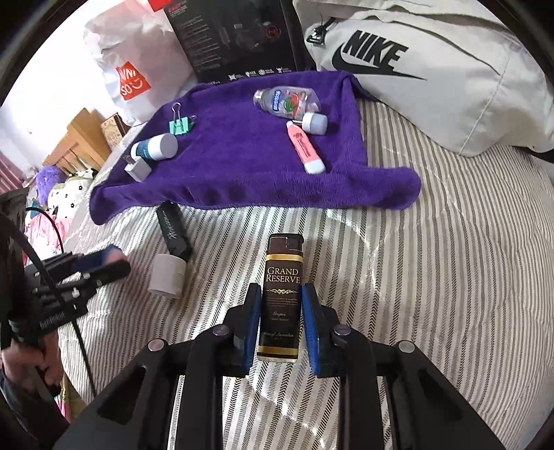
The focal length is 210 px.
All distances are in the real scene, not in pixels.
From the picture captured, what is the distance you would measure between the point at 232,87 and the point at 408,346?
1.171ft

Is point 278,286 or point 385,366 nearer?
point 385,366

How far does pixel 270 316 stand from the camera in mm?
110

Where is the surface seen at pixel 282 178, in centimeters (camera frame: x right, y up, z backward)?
(0.1, 4.0, -14.4)

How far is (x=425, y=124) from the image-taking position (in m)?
0.173

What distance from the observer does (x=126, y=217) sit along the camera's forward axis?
0.754 feet

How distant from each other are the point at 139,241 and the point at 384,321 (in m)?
0.249

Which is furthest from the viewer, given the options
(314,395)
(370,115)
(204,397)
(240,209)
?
(370,115)

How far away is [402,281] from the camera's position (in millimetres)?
131

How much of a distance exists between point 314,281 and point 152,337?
149 mm

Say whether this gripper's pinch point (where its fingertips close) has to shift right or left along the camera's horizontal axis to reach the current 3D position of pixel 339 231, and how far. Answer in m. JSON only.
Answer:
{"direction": "right", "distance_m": 0.043}

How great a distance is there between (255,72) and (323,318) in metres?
0.411

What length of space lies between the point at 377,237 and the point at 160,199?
21.3cm

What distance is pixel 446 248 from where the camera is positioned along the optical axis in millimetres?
131

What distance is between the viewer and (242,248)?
170 mm

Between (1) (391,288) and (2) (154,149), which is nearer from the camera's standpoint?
(1) (391,288)

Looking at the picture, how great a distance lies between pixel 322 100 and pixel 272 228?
18.6 cm

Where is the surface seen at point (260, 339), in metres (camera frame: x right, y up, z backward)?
(-0.011, -0.056, -0.105)

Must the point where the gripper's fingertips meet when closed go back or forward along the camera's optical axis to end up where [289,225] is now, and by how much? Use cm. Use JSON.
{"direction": "forward", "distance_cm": 4.1}

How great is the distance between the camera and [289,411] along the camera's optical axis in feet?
0.347

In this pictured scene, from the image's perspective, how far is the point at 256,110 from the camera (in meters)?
0.255

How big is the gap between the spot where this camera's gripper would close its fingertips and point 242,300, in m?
0.038

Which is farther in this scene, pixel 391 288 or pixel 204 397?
pixel 391 288

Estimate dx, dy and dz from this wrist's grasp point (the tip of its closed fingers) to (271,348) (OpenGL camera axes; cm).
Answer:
(-0.6, -2.4, 2.7)

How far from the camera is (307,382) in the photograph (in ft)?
0.373

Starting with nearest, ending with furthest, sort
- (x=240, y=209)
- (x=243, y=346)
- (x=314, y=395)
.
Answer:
(x=243, y=346)
(x=314, y=395)
(x=240, y=209)

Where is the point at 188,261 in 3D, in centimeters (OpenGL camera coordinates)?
(-8.3, -2.3, -17.5)
